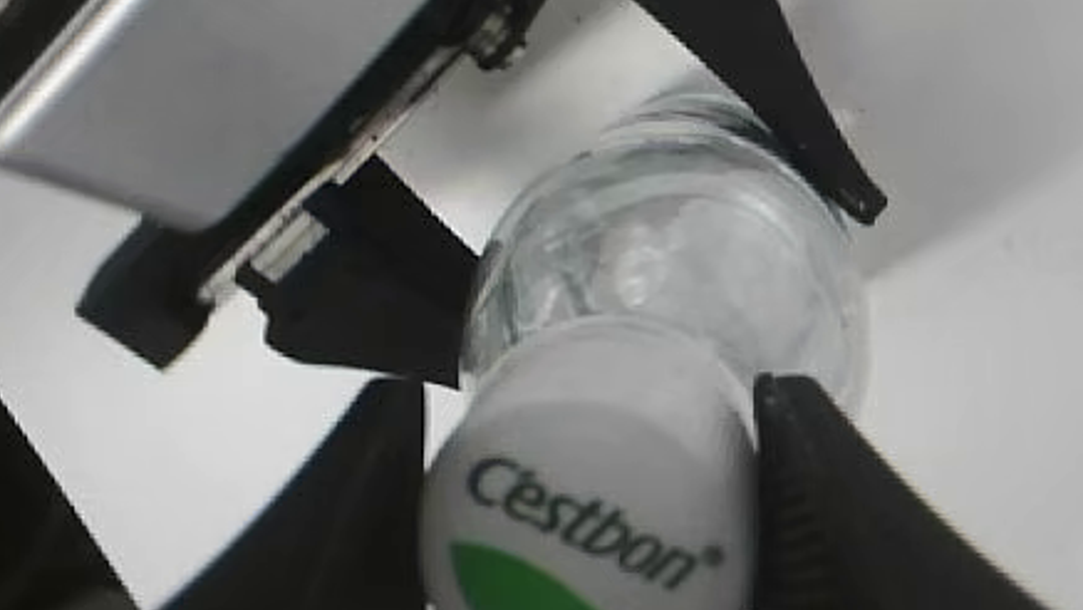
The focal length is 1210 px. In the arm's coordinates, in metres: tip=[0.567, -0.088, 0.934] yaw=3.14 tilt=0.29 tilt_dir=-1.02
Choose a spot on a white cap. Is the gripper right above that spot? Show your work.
White cap: at (588, 514)
Spot straight below the gripper: (593, 476)
Error right in the image ~ 0.003 m
Error up in the image ~ 0.005 m, after correcting for the viewing angle (in raw pixels, the point is below the landing spot)
Image right, in the arm's axes = (cos(yaw), sin(yaw)) = (cos(3.14), sin(3.14)) = (-1.000, 0.002)
Image up, in the arm's axes = (-sin(yaw), cos(yaw)) = (-0.002, -1.000)
Move = error right * image right + error up * image up = 0.003 * (-1.000, 0.002) + 0.005 * (-0.002, -1.000) = (-0.003, -0.005) m
Target = tip + move = (0.567, -0.088) + (-0.003, -0.005) = (0.564, -0.093) m
Length of the move = sqrt((-0.003)**2 + (-0.005)**2) = 0.006 m
Lined up (within 0.02 m)? 0.006 < 0.02, so yes
